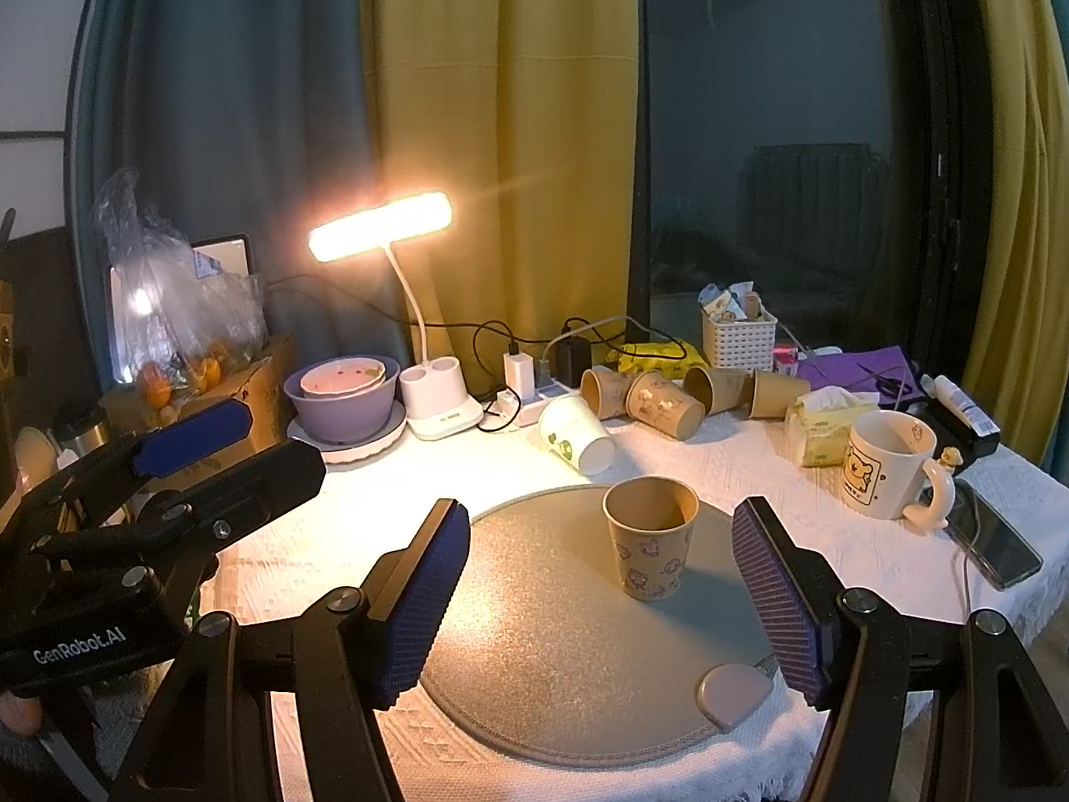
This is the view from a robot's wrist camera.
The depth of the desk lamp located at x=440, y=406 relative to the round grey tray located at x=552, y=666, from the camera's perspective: farther.
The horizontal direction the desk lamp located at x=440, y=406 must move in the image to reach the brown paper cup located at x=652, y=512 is right.
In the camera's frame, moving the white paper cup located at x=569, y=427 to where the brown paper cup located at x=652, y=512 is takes 7.7 cm to the right, 5.5 cm down and 15.2 cm back.
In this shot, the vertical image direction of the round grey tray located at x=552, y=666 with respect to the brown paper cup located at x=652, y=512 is down.
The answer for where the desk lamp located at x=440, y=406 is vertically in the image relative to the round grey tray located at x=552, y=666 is up.
